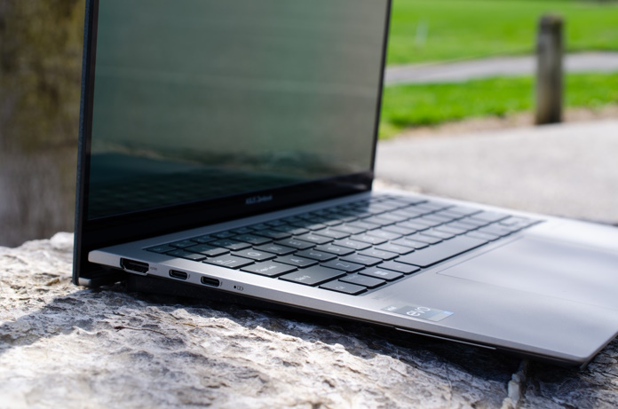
Prompt: How far from the intel sticker at column 419, row 312 is the keyboard at column 351, row 243? In inches, please. Leave out the unit.
Response: 3.8

Prompt: How far from the surface at column 569, row 350 is the keyboard key at column 441, row 251? In inches, please. Leave out the unit.
Response: 4.9

Prompt: How far from the surface at column 113, row 245 is the surface at column 329, row 277? In inches, please. Leave out the unit.
Response: 4.0

